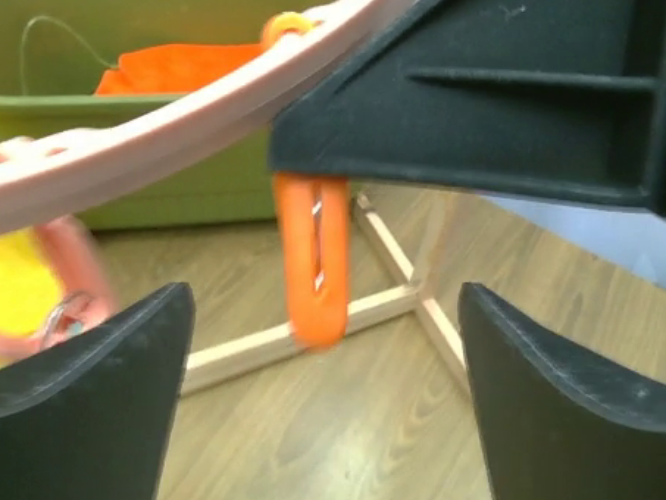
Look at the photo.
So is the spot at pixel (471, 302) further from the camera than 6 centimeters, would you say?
Yes

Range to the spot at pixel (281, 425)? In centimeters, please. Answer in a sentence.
Along the camera's viewing axis, the spot at pixel (281, 425) is 46.2 centimeters out.

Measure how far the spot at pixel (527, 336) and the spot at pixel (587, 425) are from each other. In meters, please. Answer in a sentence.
The spot at pixel (527, 336) and the spot at pixel (587, 425) are 0.033 meters apart.

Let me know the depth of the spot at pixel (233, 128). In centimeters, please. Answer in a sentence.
From where the picture was taken, the spot at pixel (233, 128) is about 12.1 centimeters away.

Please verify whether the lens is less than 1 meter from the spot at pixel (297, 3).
Yes

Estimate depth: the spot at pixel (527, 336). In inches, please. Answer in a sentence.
The camera sees the spot at pixel (527, 336) at a depth of 4.1 inches.

